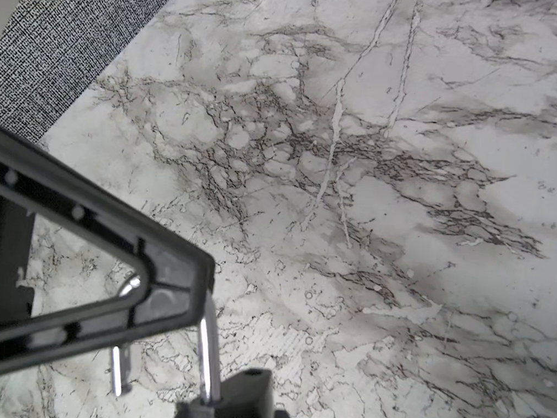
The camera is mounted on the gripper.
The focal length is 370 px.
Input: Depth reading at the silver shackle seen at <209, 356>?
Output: 3.3 inches
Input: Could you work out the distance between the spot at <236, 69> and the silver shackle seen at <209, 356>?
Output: 15.6 inches
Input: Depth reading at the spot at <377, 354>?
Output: 9.6 inches
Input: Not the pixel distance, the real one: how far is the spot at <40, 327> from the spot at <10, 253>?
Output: 1.4 inches
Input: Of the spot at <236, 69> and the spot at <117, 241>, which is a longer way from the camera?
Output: The spot at <236, 69>
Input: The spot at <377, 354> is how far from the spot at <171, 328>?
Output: 7.7 inches
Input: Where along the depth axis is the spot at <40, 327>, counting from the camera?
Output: 2.9 inches
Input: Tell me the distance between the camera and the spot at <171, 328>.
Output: 3.1 inches
